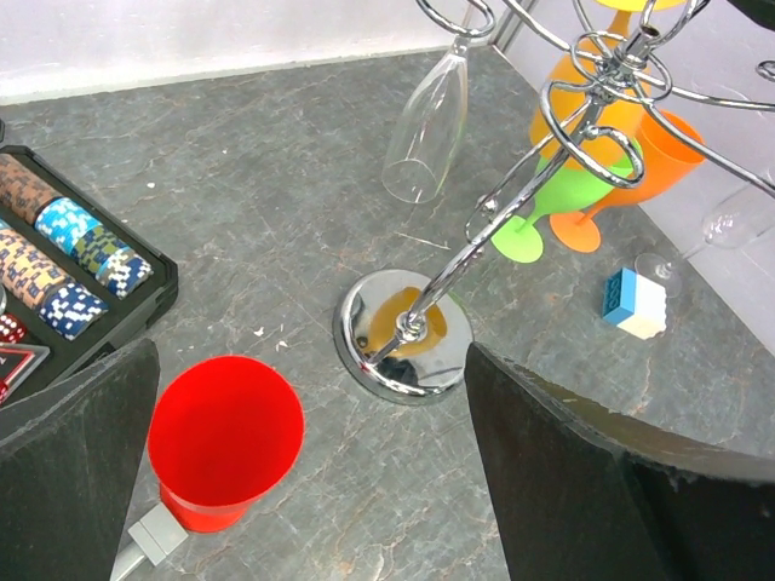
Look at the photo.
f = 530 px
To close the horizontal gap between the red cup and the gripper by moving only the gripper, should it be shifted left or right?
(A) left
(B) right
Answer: A
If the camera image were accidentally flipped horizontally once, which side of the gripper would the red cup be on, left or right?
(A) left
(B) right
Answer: B
